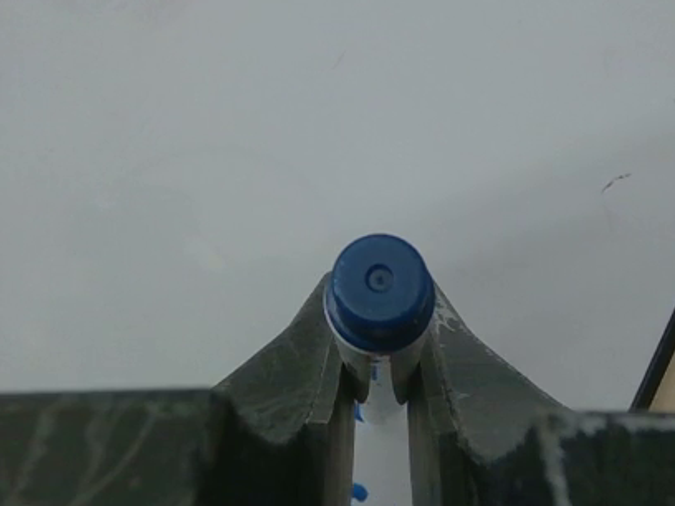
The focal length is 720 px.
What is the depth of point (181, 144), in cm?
17.4
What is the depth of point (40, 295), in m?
0.160
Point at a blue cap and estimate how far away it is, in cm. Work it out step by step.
Pixel: (378, 301)
Endpoints: (363, 350), (399, 240)
Apparent size = sqrt((399 - 363)**2 + (350 - 240)**2) = 116 px
Real size ~ 1.6 cm
Depth = focal length * real size / apparent size = 720 * 1.6 / 116 = 9.9 cm
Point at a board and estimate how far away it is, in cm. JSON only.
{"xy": [177, 25], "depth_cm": 17.5}
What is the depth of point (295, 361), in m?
0.095
